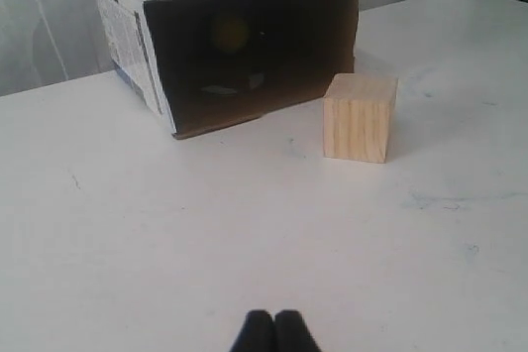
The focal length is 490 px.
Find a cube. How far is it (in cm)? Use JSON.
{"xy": [359, 99], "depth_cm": 43.1}
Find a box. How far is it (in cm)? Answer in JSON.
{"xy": [204, 84], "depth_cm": 60.7}
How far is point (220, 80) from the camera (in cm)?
61.4
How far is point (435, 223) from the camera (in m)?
0.383
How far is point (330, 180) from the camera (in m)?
0.436
